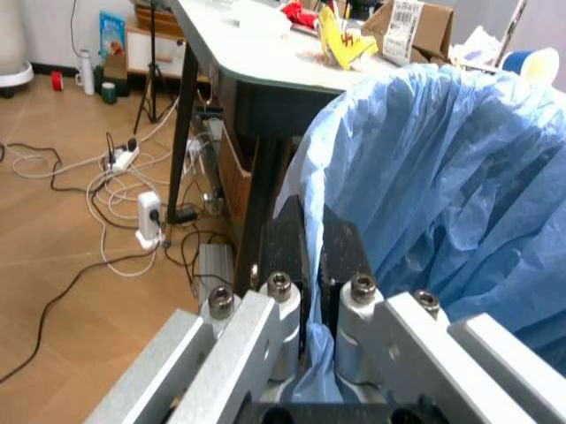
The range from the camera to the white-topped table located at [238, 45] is 32.3 centimetres.
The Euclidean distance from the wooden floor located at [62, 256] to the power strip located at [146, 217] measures 31.0 centimetres.
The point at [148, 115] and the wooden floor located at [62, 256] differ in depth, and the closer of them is the wooden floor located at [62, 256].
